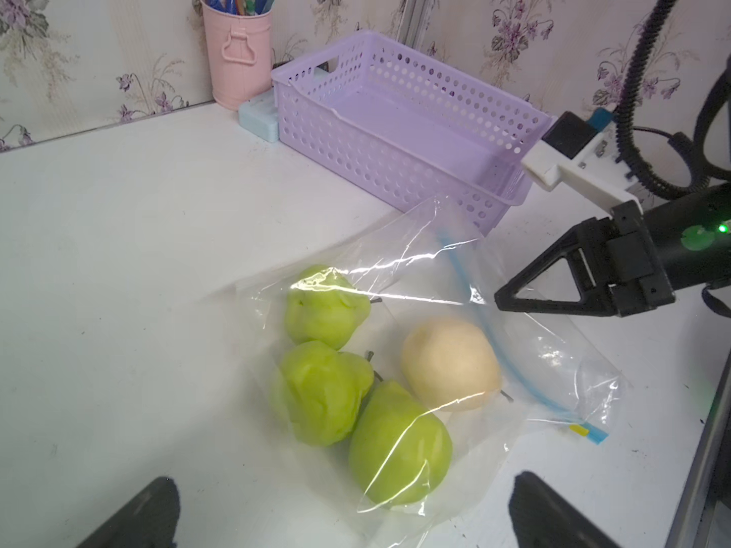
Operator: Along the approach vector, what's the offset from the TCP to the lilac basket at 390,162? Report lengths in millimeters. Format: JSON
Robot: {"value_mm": 372}
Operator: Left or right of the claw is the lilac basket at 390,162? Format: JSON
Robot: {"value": "right"}
